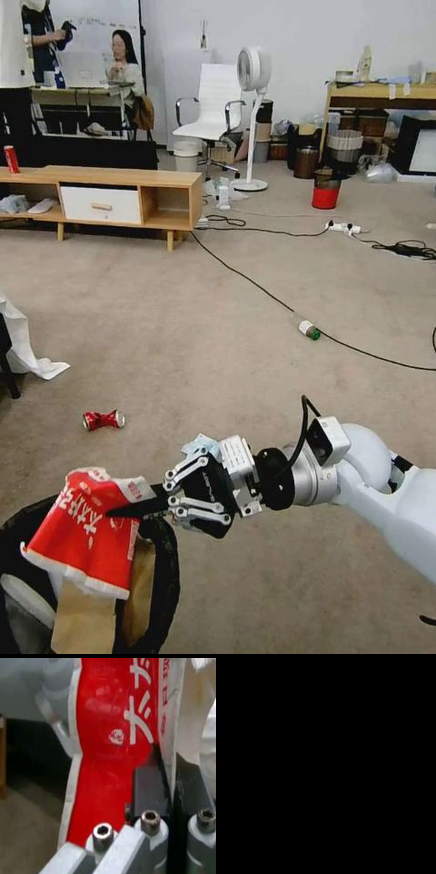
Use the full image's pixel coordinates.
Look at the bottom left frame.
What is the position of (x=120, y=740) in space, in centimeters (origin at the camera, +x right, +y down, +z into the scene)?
(0.9, -1.2, 15.4)

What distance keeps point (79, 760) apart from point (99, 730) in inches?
0.83

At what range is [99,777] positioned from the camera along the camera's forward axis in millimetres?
157

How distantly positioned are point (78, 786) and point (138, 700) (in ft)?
0.19

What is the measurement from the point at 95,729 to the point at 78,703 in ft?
0.06

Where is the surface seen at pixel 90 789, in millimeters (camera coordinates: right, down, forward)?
(-11, 11, 157)

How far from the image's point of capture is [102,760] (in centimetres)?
15.7

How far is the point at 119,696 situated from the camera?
0.508ft

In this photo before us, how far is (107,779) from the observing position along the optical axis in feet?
0.51

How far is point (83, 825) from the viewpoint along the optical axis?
0.16m

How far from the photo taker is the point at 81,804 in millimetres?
158

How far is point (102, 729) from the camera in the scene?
15.7 centimetres

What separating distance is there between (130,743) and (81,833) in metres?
0.05

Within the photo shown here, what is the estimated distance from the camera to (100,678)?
0.16 metres

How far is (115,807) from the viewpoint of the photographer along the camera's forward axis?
0.15 metres

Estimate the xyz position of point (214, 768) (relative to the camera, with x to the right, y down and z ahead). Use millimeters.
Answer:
(326, 6, 680)
